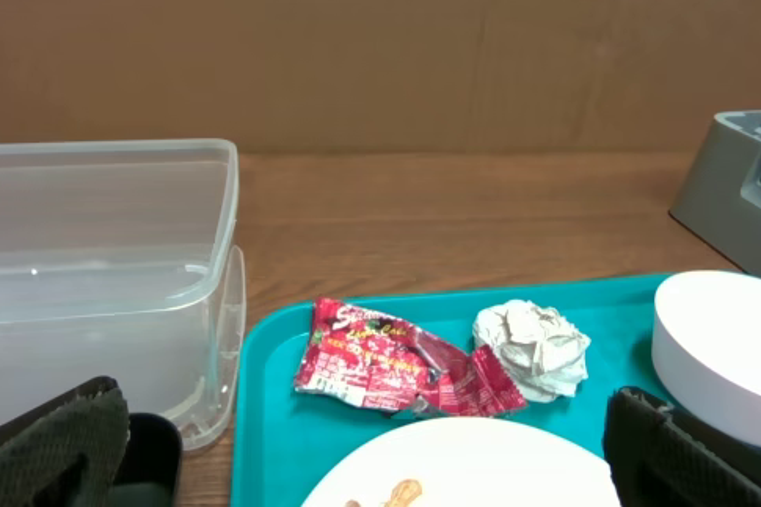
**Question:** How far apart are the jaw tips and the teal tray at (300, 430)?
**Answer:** The gap is 206 mm.

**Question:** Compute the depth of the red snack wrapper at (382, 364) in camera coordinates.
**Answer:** It's 303 mm away.

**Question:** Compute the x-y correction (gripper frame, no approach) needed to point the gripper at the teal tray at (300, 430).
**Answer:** The gripper should go 37 mm left and 154 mm down.

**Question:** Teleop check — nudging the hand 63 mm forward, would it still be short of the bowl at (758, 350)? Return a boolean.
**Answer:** True

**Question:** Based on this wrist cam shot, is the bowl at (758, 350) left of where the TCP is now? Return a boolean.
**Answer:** False

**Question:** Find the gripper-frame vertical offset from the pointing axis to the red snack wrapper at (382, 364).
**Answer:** Move 135 mm down.

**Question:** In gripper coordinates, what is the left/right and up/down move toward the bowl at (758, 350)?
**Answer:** The in-plane displacement from the gripper axis to the bowl at (758, 350) amounts to 220 mm right and 115 mm down.

